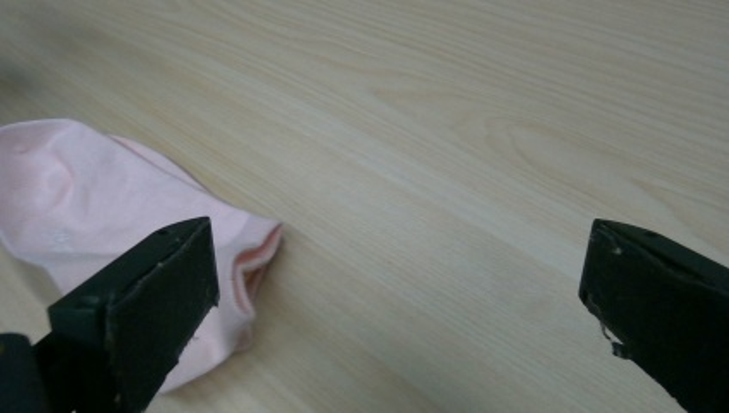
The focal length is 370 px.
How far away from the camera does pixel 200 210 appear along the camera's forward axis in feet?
0.666

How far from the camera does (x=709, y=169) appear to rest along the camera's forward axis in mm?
199

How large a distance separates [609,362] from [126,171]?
0.268 m

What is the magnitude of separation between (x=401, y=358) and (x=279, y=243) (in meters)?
0.084

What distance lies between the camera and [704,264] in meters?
0.065

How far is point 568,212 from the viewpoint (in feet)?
0.632

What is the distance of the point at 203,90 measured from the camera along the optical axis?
0.261 meters

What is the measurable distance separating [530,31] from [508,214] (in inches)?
6.02

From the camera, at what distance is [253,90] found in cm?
25.7

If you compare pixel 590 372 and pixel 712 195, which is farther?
pixel 712 195

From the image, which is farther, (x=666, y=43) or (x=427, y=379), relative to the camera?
(x=666, y=43)

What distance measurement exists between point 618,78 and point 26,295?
0.365 m

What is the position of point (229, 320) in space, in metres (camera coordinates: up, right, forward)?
(-0.050, -0.059, 0.165)

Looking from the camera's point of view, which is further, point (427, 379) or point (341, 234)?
point (341, 234)

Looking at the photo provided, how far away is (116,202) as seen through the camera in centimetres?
20.9

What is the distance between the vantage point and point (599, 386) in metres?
0.153

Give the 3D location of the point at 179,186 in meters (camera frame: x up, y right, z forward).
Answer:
(0.012, -0.104, 0.210)

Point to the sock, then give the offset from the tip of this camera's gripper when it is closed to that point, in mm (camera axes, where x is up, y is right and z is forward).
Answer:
(95,207), offset (8, -161, 98)
